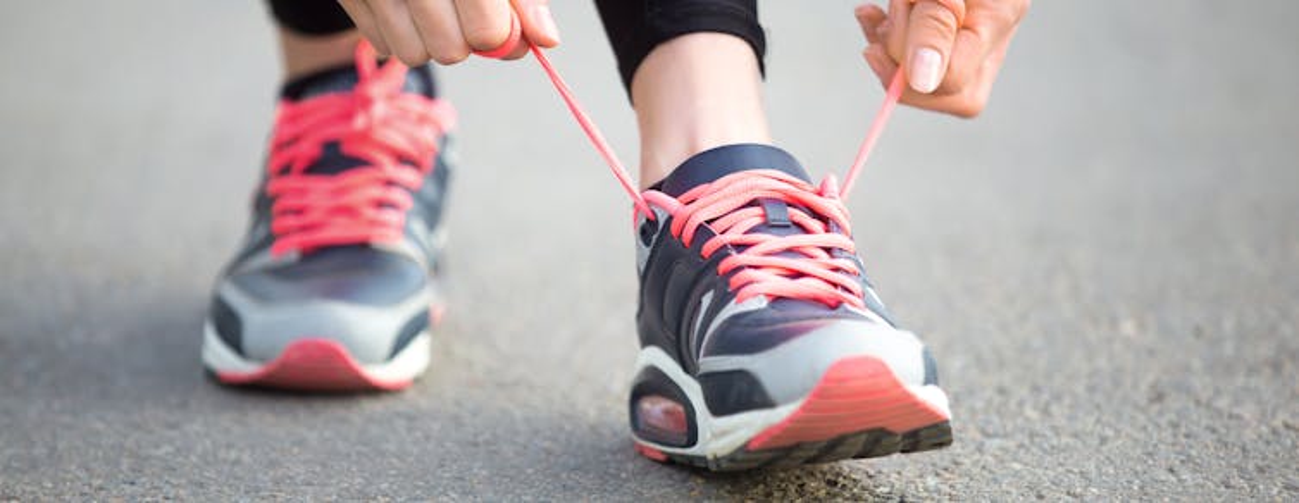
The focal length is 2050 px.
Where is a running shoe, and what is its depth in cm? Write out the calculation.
Pixel: (340, 236)
Opposite edges: (295, 388), (395, 61)
Apparent size = sqrt((395 - 295)**2 + (388 - 61)**2) = 342 px
Real size ~ 15.5 cm
Distance = focal length * real size / apparent size = 2050 * 15.5 / 342 = 92.9 cm
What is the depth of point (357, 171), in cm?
94.7
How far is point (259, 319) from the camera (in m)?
0.884
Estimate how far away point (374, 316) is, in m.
0.886
